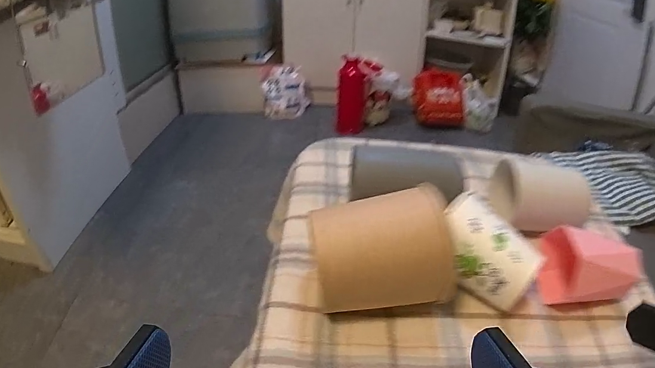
[request] Looking at this photo, which side of the beige cup @ (537, 195) holds the brown paper cup @ (381, 251), right or left?
[reply] Left.
[request] If I tell someone standing where the camera is to look right of the red bottle @ (351, 87) to find the beige cup @ (537, 195), is that correct advice?
[reply] Yes.
[request] Suppose you tipped the photo onto its side so its top edge faced right. Which of the brown paper cup @ (381, 251) or the beige cup @ (537, 195) would sit nearer the right edge?
[reply] The beige cup.
[request] Pushing a blind up over this picture from the bottom, which disappears first: the brown paper cup @ (381, 251) or the red bottle @ (351, 87)?
[reply] The brown paper cup.
[request] Dragging both straight at the camera, does the red bottle @ (351, 87) reach it after the beige cup @ (537, 195)?
[reply] Yes.
